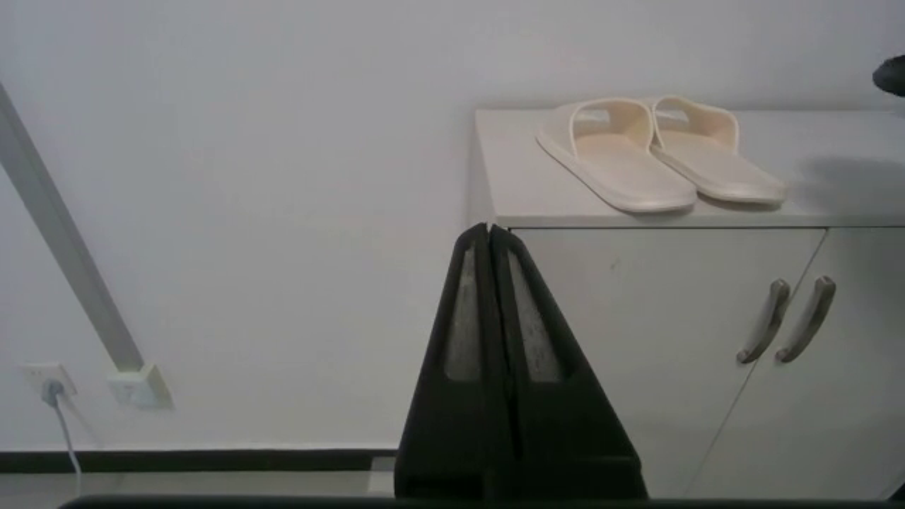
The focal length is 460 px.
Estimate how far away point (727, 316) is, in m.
0.29
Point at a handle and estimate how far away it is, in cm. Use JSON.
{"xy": [750, 354], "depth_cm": 30.5}
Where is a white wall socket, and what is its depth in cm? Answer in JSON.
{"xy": [136, 386], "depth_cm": 57.3}
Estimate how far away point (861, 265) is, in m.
0.28
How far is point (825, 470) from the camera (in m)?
0.40
